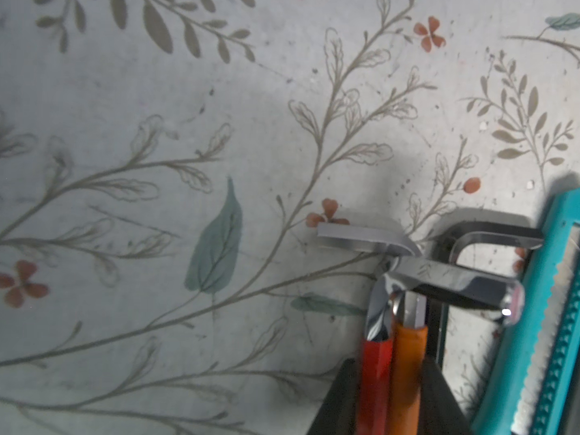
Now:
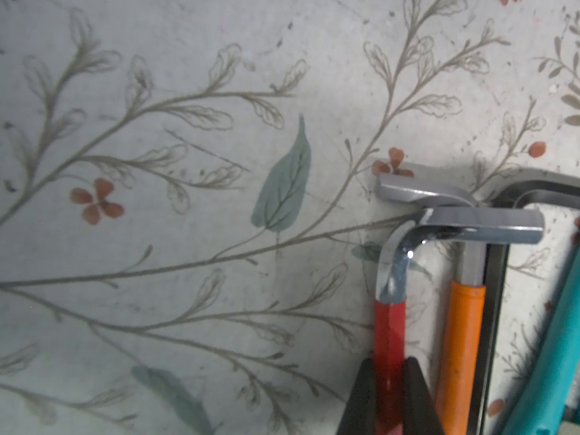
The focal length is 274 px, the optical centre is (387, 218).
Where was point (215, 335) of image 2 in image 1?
[154, 402]
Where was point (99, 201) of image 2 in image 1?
[21, 283]
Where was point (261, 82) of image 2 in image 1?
[186, 150]
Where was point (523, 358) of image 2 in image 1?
[475, 388]
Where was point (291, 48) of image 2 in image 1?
[214, 113]
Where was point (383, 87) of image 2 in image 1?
[311, 141]
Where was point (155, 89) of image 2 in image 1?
[75, 166]
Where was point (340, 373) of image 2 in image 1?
[287, 424]
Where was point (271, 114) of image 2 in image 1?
[199, 179]
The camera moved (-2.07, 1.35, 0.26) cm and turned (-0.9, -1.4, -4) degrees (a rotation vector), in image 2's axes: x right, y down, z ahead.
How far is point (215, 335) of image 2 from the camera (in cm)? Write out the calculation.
In image 1: (154, 402)
Lens distortion: small, but non-square pixels can throw off triangulation
Estimated depth ≈ 8.7 cm
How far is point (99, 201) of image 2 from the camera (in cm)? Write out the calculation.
In image 1: (21, 283)
Lens distortion: small
Without the rotation = (21, 283) rotated by (0.9, 1.4, 4) degrees = (37, 252)
Shift in x = 37 - 99 = -62 px
Pixels from centre = 37 - 387 = -350 px
Depth = (focal length × move right - pixels from centre × move ahead) / shift = (274 × (-2.07) - (-350) × 0.26) / (-62) = (-567.18 - (-91)) / (-62) = -476.18 / (-62) = 7.7 cm
